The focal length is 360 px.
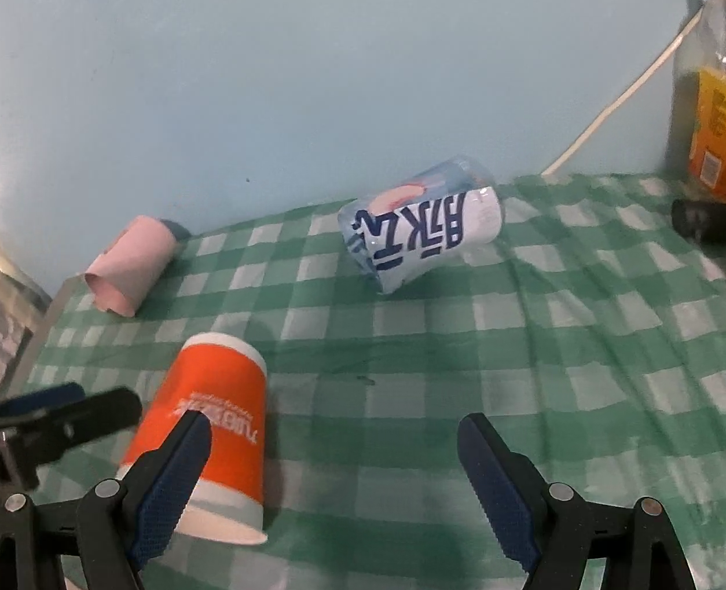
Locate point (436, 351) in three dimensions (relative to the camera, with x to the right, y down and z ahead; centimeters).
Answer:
(4.7, 3.5, 22.3)

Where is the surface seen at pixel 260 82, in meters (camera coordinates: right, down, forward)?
(-0.088, -0.194, 0.271)

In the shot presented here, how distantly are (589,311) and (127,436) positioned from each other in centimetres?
36.3

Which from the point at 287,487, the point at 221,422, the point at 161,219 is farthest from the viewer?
the point at 161,219

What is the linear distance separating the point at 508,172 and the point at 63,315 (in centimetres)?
60.5

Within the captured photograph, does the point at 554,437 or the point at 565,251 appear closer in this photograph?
the point at 554,437

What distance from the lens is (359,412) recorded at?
20.7 centimetres

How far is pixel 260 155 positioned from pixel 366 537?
1.108ft

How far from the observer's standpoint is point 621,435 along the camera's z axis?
0.494 feet

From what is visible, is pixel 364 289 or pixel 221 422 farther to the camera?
pixel 364 289

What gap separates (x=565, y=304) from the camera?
0.718 feet

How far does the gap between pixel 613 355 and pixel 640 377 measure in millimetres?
24

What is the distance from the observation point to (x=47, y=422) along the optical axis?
0.265ft

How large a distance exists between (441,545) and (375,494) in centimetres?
4.7

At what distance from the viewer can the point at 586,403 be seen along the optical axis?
171 mm

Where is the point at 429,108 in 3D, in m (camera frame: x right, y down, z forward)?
(0.062, -0.169, 0.287)

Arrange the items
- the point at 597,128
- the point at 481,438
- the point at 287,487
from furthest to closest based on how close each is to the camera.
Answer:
the point at 597,128, the point at 287,487, the point at 481,438

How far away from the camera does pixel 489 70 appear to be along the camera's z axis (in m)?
0.251

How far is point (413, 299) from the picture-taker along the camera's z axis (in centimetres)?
25.6

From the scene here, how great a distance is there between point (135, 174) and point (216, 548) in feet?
1.275

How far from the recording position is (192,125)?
30.0cm

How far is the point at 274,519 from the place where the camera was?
170 mm

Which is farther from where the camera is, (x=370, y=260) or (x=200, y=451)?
(x=370, y=260)
